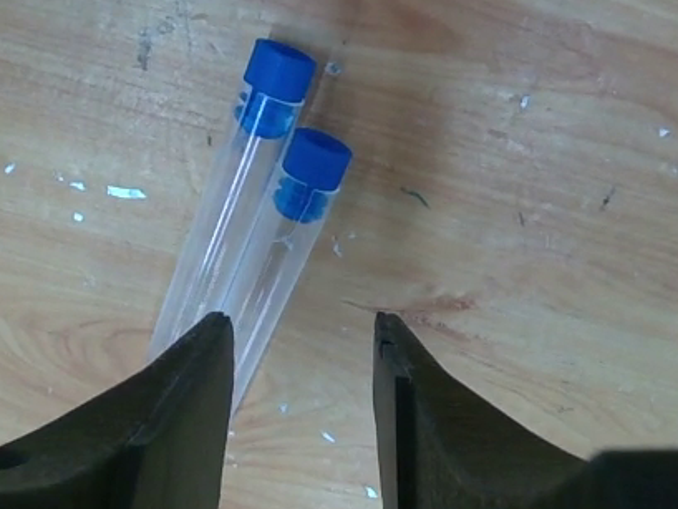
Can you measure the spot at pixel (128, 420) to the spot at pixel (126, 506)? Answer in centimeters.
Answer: 1.6 centimeters
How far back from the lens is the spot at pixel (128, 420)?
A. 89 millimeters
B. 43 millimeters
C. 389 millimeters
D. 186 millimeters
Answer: A
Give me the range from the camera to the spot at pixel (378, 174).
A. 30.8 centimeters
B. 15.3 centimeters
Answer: B
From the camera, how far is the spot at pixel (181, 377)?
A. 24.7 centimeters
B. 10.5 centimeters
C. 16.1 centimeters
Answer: B
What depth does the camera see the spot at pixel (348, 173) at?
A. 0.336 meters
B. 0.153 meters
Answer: B
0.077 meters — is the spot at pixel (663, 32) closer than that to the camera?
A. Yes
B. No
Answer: B
